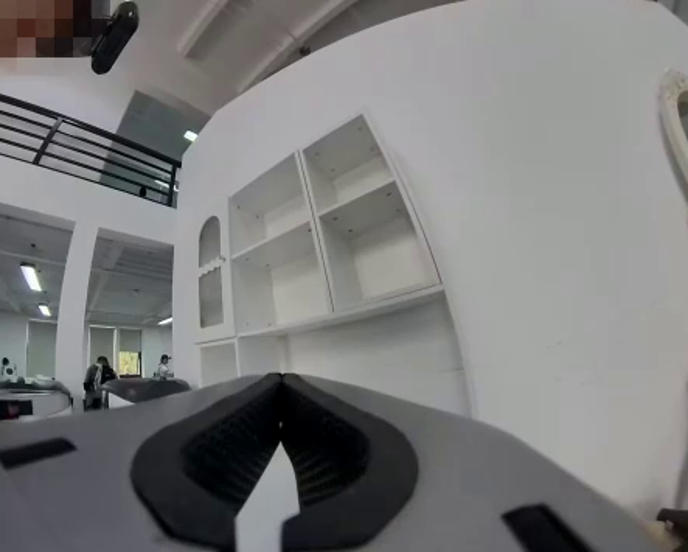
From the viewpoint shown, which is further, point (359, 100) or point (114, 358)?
point (114, 358)

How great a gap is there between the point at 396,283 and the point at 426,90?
2.695 ft

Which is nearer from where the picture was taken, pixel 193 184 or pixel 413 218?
pixel 413 218

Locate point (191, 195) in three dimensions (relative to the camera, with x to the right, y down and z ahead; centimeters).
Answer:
(-143.1, -78.4, 184.3)

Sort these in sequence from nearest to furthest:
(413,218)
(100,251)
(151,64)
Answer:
(413,218) < (100,251) < (151,64)

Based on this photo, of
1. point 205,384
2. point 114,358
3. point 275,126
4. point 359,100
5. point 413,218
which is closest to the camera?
point 413,218

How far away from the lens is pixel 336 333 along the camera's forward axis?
0.940 metres

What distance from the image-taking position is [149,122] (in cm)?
263.9

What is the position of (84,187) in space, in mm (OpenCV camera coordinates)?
(-2273, -797, 1193)

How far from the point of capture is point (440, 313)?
778 mm

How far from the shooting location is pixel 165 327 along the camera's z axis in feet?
19.156

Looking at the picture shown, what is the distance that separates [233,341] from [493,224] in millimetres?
969

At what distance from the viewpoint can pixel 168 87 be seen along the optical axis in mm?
2350

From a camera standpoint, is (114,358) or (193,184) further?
(114,358)

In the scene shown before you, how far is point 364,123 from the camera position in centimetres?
75.9

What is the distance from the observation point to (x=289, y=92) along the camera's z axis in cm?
131.7

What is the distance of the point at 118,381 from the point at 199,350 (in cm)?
76.6

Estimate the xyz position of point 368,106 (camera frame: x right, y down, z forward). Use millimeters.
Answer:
(153, -791, 973)

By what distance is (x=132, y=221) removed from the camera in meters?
1.593

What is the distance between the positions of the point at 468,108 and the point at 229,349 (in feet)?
4.808

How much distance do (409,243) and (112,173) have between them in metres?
2.966

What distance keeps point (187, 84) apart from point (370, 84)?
401.8 cm

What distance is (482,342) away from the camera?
0.670 meters
